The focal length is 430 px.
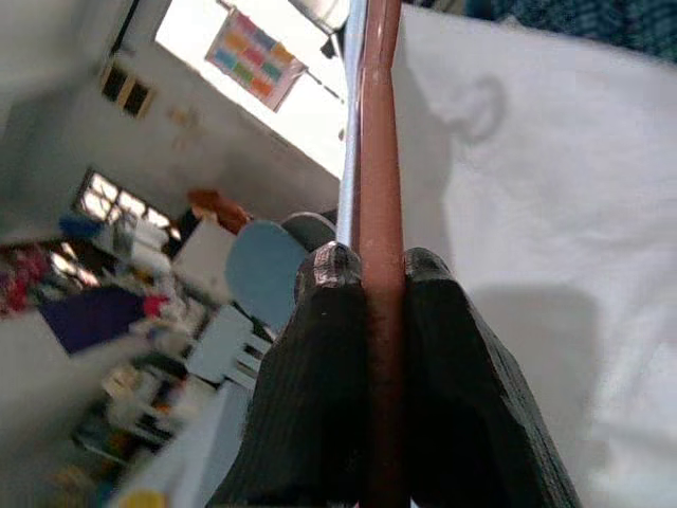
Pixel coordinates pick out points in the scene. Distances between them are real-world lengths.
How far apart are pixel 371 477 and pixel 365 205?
0.053 meters

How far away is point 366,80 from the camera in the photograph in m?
0.115

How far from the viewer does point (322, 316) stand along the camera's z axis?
0.215ft

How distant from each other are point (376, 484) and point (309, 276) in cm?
3.6

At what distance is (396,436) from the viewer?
0.065m

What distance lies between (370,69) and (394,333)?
0.078 meters

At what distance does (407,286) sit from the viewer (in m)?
0.078

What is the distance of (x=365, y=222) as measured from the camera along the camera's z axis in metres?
0.091

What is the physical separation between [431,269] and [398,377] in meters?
0.023

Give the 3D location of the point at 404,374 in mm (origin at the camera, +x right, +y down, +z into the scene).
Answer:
(11, 20, 69)

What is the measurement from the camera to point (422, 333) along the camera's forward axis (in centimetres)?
6.5

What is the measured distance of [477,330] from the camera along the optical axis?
6.5cm

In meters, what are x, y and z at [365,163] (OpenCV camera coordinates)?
(0.006, -0.020, 0.100)

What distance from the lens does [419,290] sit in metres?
0.073

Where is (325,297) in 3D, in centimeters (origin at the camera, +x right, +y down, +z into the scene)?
(-0.2, 0.8, 7.0)

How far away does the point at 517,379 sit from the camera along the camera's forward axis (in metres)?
0.065
